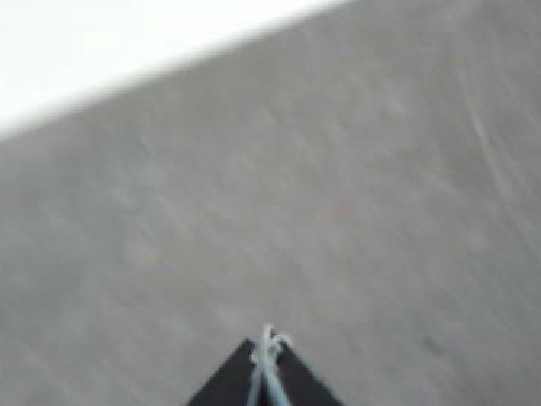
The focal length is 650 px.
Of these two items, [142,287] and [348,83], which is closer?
[142,287]

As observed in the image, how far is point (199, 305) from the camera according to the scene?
1.255 ft

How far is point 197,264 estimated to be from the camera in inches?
16.43

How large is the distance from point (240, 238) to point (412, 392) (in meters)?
0.177

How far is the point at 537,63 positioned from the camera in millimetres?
478

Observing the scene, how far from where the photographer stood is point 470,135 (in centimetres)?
43.1

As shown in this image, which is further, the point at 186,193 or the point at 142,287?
the point at 186,193

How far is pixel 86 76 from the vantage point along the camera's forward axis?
0.748 metres

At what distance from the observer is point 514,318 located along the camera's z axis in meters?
0.294

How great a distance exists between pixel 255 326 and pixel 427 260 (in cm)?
9.8

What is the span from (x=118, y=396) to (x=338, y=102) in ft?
0.995

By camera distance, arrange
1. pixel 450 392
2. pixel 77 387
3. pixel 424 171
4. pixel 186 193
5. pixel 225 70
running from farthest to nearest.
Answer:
1. pixel 225 70
2. pixel 186 193
3. pixel 424 171
4. pixel 77 387
5. pixel 450 392

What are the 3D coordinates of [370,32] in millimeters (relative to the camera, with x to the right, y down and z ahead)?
(97, -165, 642)

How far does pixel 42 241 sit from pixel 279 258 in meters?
0.224

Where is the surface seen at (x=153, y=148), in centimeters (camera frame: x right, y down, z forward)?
(-10.7, -4.9, 59.6)

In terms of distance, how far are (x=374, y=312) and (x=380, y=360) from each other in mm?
32

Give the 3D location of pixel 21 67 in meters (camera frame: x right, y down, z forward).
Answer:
(-0.277, -0.151, 0.735)

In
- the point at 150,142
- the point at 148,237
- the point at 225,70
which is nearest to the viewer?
the point at 148,237

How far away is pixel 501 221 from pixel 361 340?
4.07 inches

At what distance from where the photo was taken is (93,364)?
0.371 metres

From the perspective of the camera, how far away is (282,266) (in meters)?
0.385

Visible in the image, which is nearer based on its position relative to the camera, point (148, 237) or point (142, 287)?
point (142, 287)

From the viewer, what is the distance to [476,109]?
455 millimetres
